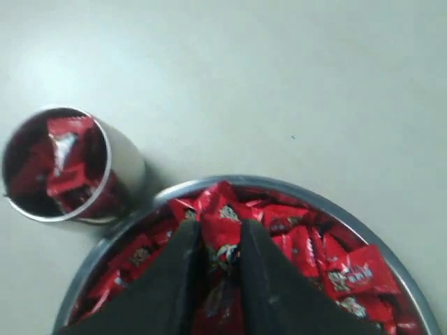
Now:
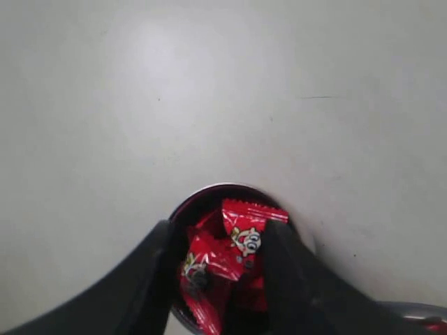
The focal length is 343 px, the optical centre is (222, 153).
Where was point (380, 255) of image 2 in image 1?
[199, 163]
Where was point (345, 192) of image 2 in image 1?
[170, 125]
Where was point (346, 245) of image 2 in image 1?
[175, 162]
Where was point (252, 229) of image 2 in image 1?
[68, 133]
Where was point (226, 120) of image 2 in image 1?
[73, 88]
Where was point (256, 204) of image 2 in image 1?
[74, 120]
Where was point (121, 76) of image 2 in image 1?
out of view
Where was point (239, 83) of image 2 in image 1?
[80, 57]
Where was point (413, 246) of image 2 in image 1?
[219, 151]
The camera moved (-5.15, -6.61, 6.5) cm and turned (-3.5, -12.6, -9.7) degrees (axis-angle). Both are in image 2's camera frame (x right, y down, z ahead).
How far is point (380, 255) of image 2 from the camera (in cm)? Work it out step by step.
Match in image 1: (199, 163)
Lens distortion: small
Corrected for the turn = (199, 163) rotated by (3.5, 12.6, 9.7) degrees = (275, 144)
Parallax in y = 144 - 255 = -111 px
Pixels from centre = 144 - 153 = -9 px
Depth = (focal length · move down - pixels from centre · move ahead) / parallax = (343 · (-6.61) - (-9) · 6.5) / (-111) = (-2267.23 - (-58.5)) / (-111) = -2208.73 / (-111) = 19.9 cm
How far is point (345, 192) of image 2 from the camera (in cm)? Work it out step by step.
Match in image 1: (170, 125)
Lens distortion: small
Corrected for the turn = (170, 125) rotated by (3.5, 12.6, 9.7) degrees = (253, 102)
Parallax in x = 253 - 345 = -92 px
Pixels from centre = 253 - 222 = 31 px
Depth = (focal length · move right - pixels from centre · move ahead) / parallax = (343 · (-5.15) - 31 · 6.5) / (-92) = (-1766.45 - 201.5) / (-92) = -1967.95 / (-92) = 21.4 cm
